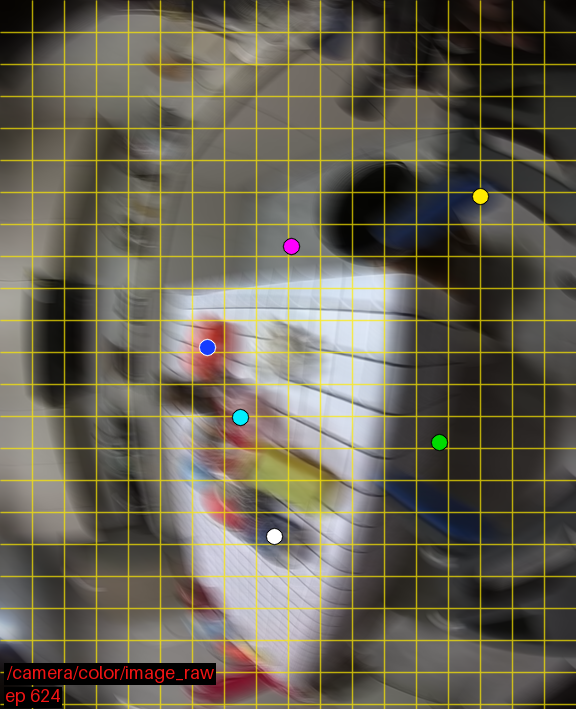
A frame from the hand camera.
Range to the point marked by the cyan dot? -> 33.8 cm
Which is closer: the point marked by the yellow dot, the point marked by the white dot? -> the point marked by the yellow dot
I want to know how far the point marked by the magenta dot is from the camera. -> 163.4 cm
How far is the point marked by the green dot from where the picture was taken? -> 99.4 cm
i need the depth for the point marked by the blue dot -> 42.5 cm
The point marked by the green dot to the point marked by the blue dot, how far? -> 99.4 cm
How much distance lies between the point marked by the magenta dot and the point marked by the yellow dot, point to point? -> 173.2 cm
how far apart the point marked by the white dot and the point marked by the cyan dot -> 16.5 cm
